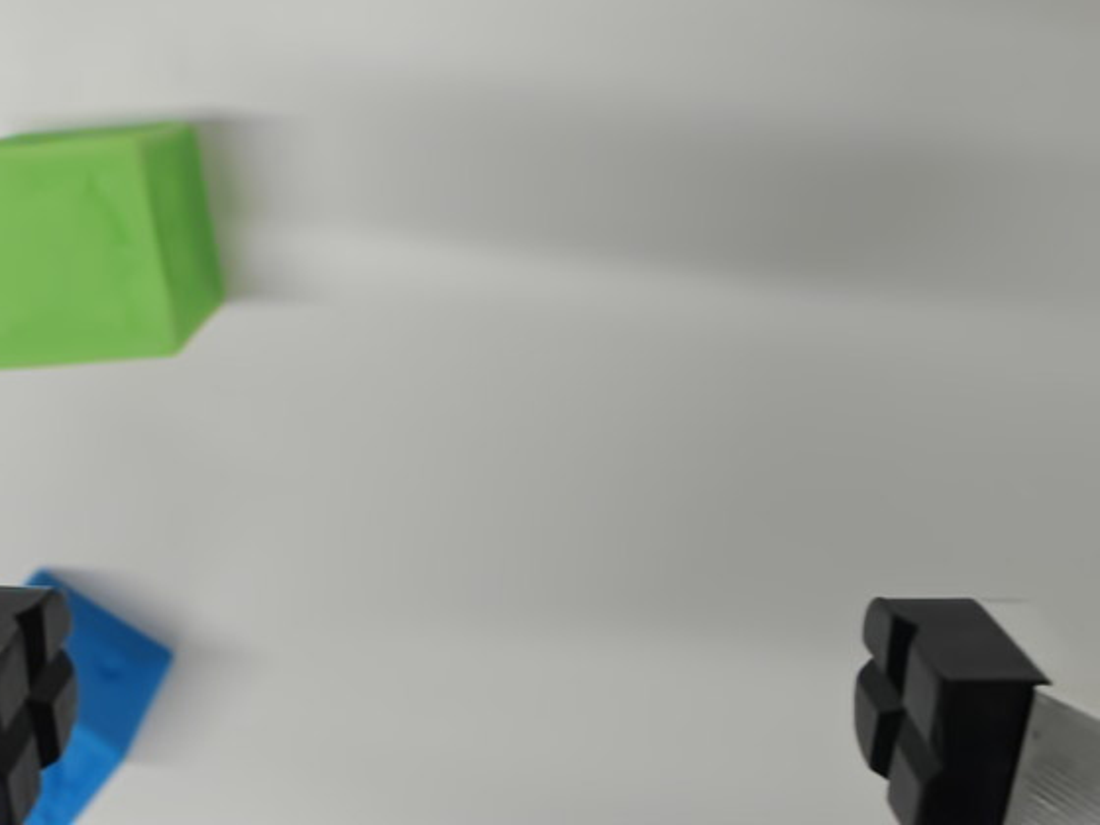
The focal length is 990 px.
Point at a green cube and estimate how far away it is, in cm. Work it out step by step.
Pixel: (75, 250)
Edge pixels: (52, 133), (93, 359)
Size in pixels = √((93 - 52)² + (359 - 133)²) = 230 px
Physical size ≈ 5.6 cm
Depth = focal length × physical size / size in pixels = 990 × 5.6 / 230 = 24.1 cm
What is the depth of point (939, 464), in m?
0.321
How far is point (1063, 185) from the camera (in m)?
0.295
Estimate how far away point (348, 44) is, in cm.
28.1
